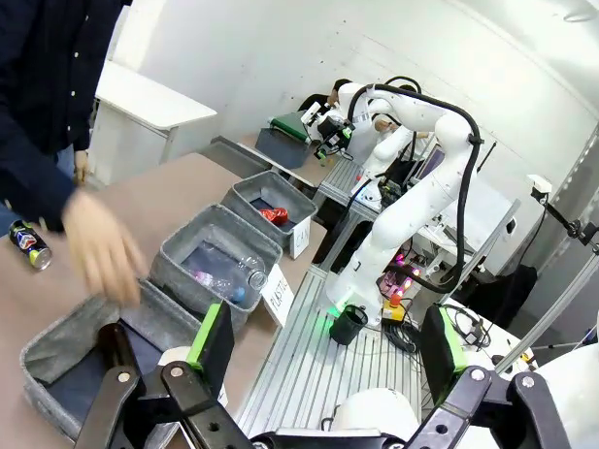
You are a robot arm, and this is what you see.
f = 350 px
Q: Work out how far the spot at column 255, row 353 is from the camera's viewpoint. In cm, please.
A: 69.3cm
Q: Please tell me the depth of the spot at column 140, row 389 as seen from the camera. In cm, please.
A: 9.0cm
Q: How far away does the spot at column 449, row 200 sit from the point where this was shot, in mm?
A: 939mm
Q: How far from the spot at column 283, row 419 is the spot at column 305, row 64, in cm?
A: 355.3cm
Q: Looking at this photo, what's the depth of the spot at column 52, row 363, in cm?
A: 39.8cm
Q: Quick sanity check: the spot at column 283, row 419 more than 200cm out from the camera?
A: no
